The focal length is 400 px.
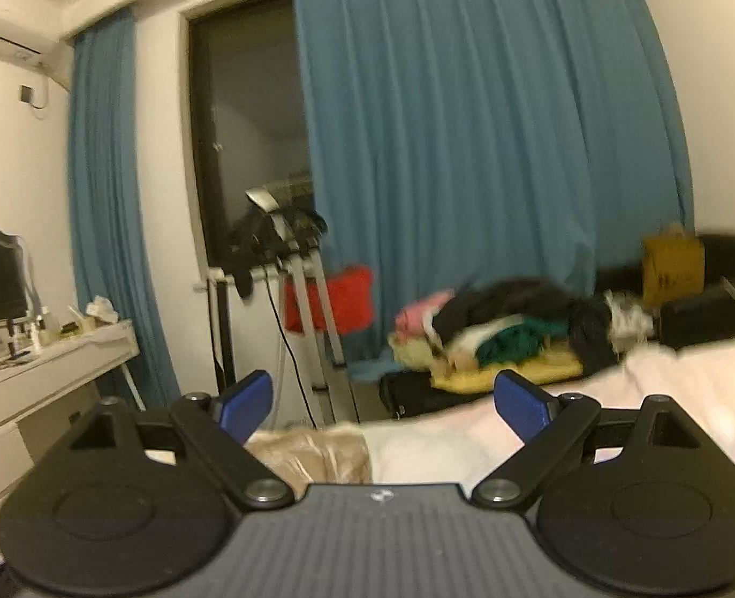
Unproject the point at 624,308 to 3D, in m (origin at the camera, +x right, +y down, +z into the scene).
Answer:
(1.022, 0.048, 1.353)

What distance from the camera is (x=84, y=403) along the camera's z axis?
1578mm

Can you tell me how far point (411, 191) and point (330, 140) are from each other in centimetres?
39.2

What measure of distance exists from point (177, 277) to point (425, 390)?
4.349 feet

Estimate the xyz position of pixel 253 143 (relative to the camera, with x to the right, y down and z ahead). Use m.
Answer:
(-0.563, -0.751, 1.789)

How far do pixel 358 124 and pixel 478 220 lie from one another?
0.626 meters

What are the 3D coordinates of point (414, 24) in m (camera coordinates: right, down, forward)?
(0.197, -1.222, 1.468)

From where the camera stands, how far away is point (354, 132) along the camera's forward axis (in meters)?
1.528

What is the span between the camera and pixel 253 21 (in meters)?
1.660

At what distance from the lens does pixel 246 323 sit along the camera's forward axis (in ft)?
5.816

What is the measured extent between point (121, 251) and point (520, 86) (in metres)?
2.050

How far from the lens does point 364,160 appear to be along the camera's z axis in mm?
1527

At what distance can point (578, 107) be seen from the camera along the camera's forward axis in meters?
1.471

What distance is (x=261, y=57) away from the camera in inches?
67.19

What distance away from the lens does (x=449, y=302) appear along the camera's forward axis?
1240 millimetres

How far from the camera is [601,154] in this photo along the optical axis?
58.24 inches

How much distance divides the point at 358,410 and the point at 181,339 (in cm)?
101.6

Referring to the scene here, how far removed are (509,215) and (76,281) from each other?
216.7 cm
